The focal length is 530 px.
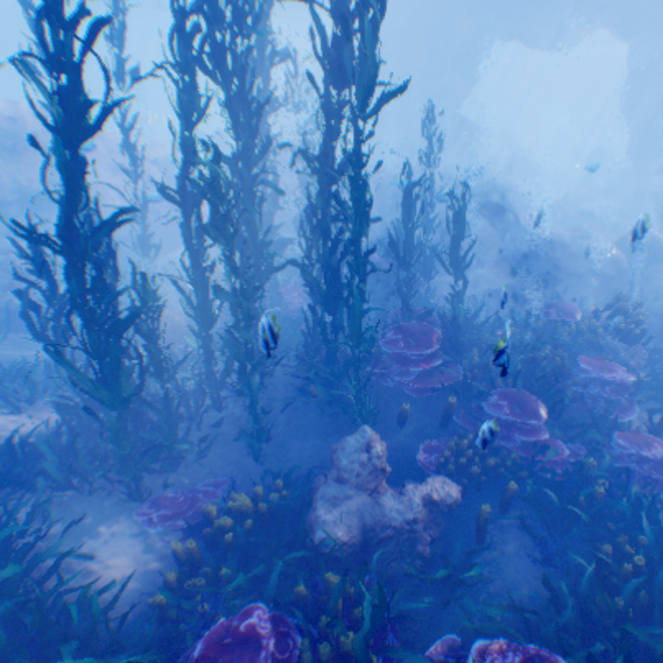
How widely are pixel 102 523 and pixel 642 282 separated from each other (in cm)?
1805

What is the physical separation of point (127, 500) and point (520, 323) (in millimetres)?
9051

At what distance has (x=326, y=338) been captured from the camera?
29.4ft

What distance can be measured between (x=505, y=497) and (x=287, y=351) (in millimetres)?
6057

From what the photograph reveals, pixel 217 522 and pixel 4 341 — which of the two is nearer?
pixel 217 522

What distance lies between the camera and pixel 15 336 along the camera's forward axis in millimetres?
15618

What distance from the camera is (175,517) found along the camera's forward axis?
8513 millimetres

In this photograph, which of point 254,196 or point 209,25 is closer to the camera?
point 209,25

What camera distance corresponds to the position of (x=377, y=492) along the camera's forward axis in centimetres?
806

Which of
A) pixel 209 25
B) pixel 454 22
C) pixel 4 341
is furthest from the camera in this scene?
pixel 454 22

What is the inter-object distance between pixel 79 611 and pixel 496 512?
18.9 feet

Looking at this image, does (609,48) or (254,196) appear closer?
(254,196)

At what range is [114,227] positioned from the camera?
6985 mm

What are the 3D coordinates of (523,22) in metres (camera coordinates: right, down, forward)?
(11.86, -18.85, 30.69)

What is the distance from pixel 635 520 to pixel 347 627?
177 inches

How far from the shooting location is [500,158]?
4787 cm

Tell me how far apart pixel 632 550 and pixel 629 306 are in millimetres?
6710

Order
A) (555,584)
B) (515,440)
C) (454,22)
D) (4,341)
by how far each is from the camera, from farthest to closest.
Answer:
1. (454,22)
2. (4,341)
3. (515,440)
4. (555,584)

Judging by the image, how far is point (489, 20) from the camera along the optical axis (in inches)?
1241

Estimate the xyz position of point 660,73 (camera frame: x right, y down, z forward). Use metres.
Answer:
(19.36, -15.17, 28.36)

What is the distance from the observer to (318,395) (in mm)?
9411

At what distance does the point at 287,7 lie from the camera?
43.3 m

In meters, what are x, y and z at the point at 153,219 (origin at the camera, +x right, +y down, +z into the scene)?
(-6.73, -4.38, 21.95)
